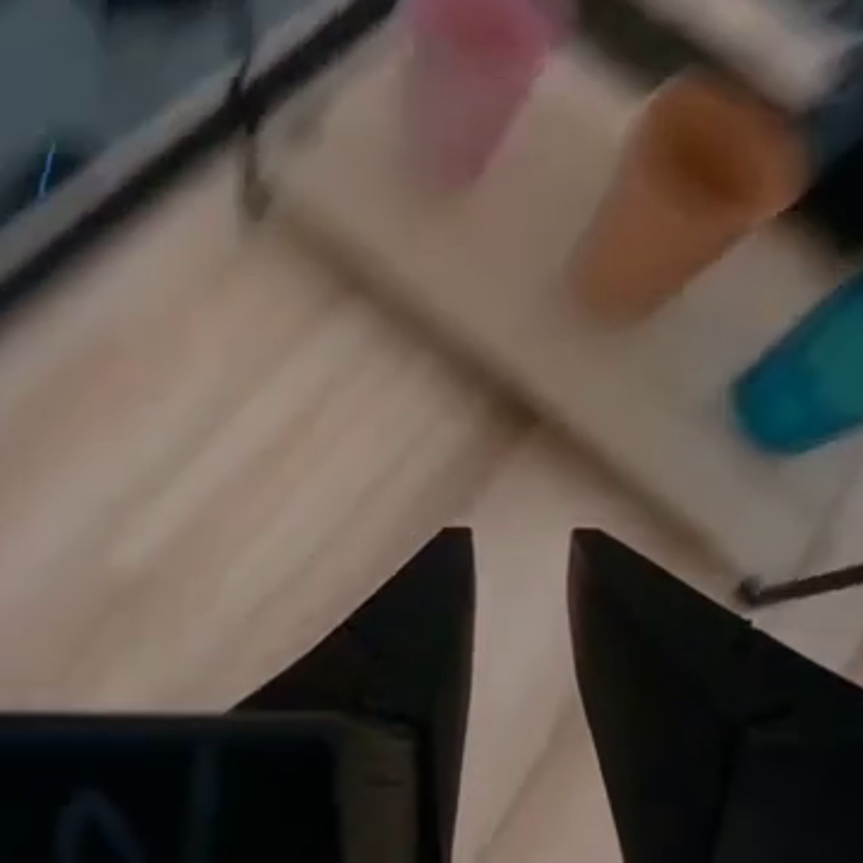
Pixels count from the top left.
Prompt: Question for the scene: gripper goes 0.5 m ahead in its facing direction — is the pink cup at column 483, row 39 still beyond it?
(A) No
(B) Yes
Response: A

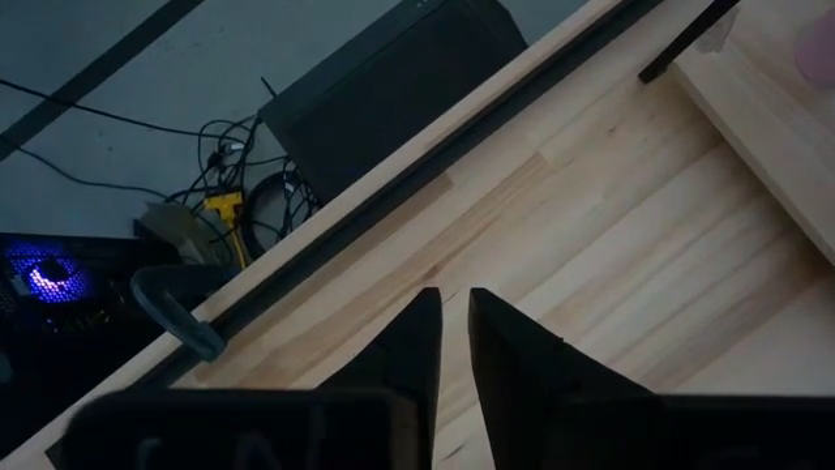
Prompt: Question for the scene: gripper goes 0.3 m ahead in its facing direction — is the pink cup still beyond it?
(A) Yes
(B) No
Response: B

